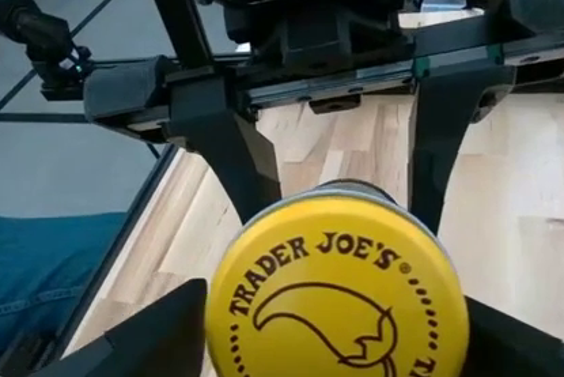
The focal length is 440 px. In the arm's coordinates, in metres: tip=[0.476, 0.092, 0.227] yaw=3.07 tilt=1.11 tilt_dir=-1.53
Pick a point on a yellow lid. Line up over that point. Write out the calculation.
Yellow lid: at (337, 334)
Going straight down, the gripper lands at: (320, 302)
Gap right in the image ≈ 0.006 m
Gap up in the image ≈ -0.022 m
Image right, in the arm's axes = (cos(yaw), sin(yaw)) = (cos(3.07), sin(3.07)) = (-0.997, 0.072)
Image up, in the arm's axes = (-sin(yaw), cos(yaw)) = (-0.072, -0.997)
Move = gap right * image right + gap up * image up = 0.006 * (-0.997, 0.072) + (-0.022) * (-0.072, -0.997) = (-0.004, 0.022) m
New position = tip + move = (0.476, 0.092) + (-0.004, 0.022) = (0.472, 0.114) m
Distance to move = sqrt((-0.004)^2 + 0.022^2) = 0.022 m
Already lined up (within 0.02 m)? 0.022 >= 0.02, so no
